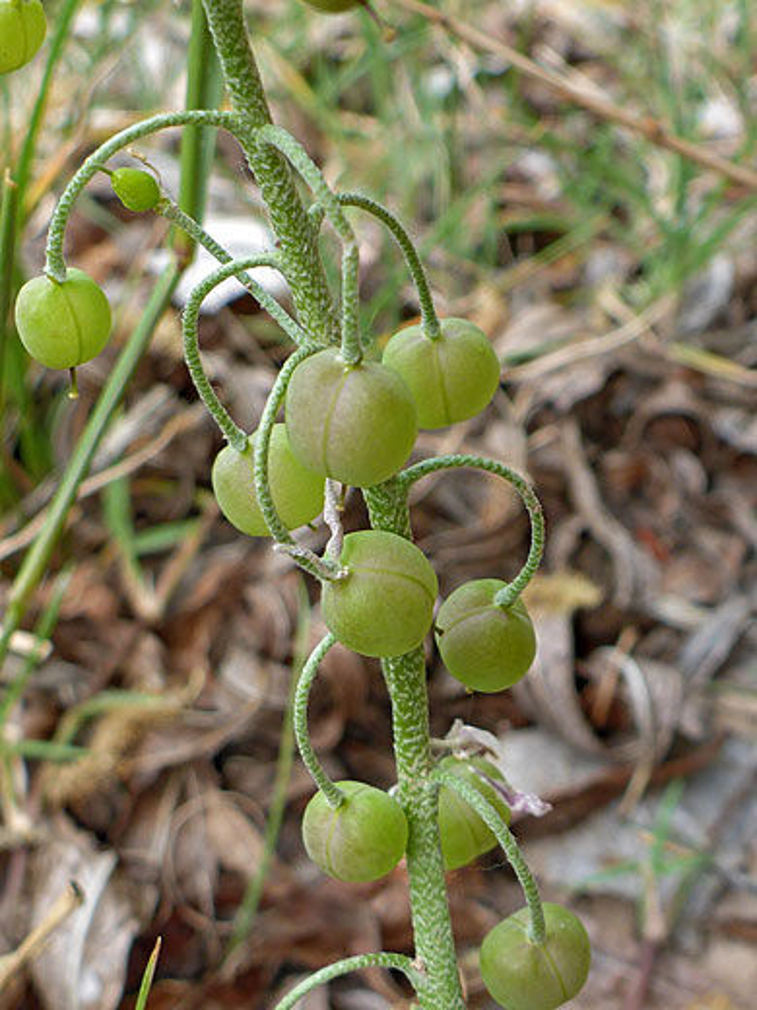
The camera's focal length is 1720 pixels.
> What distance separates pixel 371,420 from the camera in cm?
7.9cm
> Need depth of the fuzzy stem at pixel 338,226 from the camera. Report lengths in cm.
7.5cm
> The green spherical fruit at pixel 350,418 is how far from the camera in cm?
7.9cm
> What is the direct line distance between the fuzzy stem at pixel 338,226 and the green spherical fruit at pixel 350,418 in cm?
0.9cm
